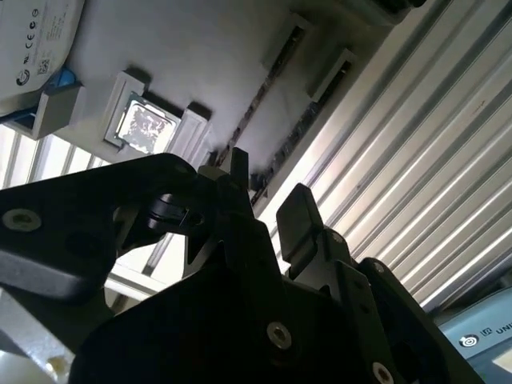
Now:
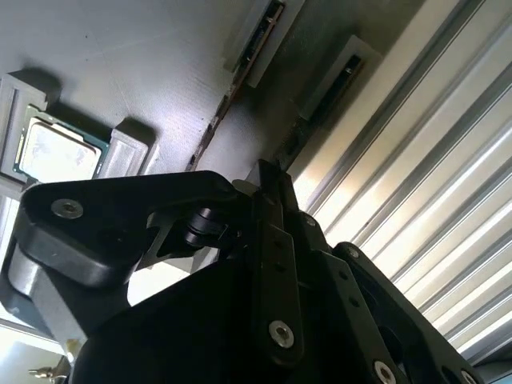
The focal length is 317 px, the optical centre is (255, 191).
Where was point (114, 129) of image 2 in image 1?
[186, 108]
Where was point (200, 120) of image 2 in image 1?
[242, 104]
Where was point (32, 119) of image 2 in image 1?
[133, 101]
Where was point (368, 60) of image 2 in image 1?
[356, 64]
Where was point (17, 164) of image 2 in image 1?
[117, 133]
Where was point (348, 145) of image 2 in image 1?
[344, 124]
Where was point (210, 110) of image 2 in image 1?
[250, 97]
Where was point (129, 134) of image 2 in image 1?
[196, 112]
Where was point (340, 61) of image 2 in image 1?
[337, 65]
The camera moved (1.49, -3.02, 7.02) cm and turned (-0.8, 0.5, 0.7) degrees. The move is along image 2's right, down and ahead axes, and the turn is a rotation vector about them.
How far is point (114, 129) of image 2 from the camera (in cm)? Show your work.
Same point in image 1: (186, 108)
Lens distortion: small
With the camera's turn undone = (186, 108) rotated by (0.8, -0.5, -0.7) degrees = (182, 104)
Shift in x = 182 − 114 = 68 px
Pixels from centre = 182 − 255 = -73 px
Depth = (focal length × move right − pixels from centre × move ahead) ÷ shift = (317 × 1.49 − (-73) × 7.02) ÷ 68 = (472.33 − (-512.46)) ÷ 68 = 984.79 ÷ 68 = 14.5 cm
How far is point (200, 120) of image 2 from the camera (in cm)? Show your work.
Same point in image 1: (242, 104)
Lens distortion: small
With the camera's turn undone = (242, 104) rotated by (0.8, -0.5, -0.7) degrees = (238, 99)
Shift in x = 238 − 200 = 38 px
Pixels from centre = 238 − 255 = -17 px
Depth = (focal length × move right − pixels from centre × move ahead) ÷ shift = (317 × 1.49 − (-17) × 7.02) ÷ 38 = (472.33 − (-119.34)) ÷ 38 = 591.67 ÷ 38 = 15.6 cm
